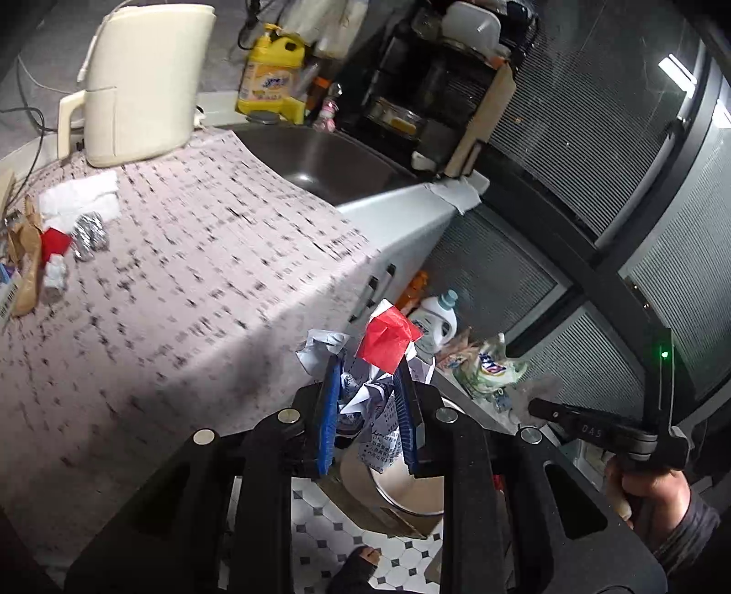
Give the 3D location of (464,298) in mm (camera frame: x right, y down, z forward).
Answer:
(351, 18, 949)

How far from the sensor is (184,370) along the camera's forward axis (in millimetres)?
172

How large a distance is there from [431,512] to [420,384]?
1.403ft

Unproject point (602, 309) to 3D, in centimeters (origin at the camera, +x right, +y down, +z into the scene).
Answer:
(72.2, 5.1, 62.9)

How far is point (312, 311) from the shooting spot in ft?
0.966

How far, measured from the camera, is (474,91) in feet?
2.093

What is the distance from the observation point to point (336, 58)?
1.895 ft

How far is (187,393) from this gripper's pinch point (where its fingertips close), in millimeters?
158

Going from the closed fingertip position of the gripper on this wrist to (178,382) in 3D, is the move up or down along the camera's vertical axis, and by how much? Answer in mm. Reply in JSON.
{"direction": "down", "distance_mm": 31}

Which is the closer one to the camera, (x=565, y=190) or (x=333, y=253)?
(x=333, y=253)

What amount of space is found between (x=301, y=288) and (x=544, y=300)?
0.819 m

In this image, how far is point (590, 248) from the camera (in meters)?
0.624

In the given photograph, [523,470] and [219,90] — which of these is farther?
[219,90]

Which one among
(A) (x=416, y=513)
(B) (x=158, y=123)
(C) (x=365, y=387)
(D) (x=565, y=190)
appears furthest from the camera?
(D) (x=565, y=190)

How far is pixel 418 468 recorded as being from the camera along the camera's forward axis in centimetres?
6.2

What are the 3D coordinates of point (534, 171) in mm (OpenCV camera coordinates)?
(498, -358, 661)

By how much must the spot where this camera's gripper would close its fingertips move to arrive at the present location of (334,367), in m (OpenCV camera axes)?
(-0.012, -0.006, -0.026)

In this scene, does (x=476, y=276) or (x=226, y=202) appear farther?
(x=476, y=276)

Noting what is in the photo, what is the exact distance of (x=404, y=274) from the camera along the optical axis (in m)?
0.688

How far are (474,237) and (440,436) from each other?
86.3 centimetres

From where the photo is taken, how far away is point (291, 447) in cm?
6.6

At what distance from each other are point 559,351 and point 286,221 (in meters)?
0.954

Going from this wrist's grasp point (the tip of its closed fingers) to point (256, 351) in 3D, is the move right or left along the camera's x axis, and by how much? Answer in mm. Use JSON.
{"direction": "left", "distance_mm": 100}

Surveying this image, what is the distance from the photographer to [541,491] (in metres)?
0.042

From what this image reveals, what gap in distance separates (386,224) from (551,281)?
0.645 meters

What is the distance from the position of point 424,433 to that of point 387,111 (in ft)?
2.304

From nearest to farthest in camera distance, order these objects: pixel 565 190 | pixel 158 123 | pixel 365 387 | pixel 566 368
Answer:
pixel 365 387, pixel 158 123, pixel 565 190, pixel 566 368
